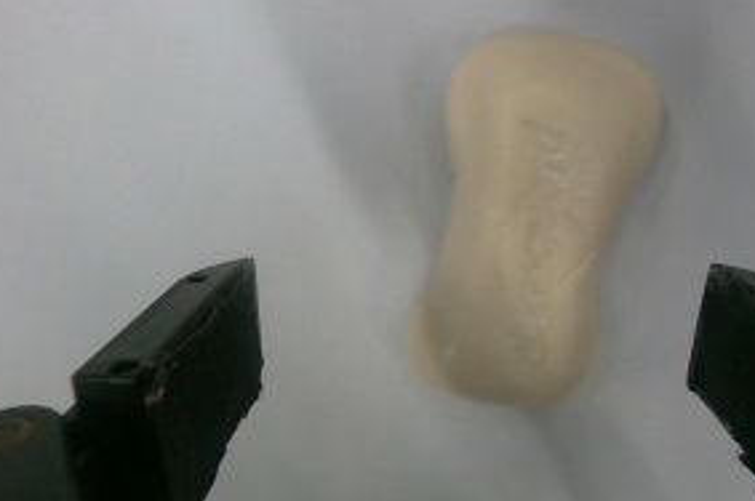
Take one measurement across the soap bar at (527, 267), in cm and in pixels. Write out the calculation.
Actual span ≈ 9.0 cm
Endpoints: (505, 400), (566, 35)
Apparent span = √((566 − 505)² + (400 − 35)²) = 370 px
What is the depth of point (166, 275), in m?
0.169
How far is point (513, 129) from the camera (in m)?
0.128
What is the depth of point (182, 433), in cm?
7.1
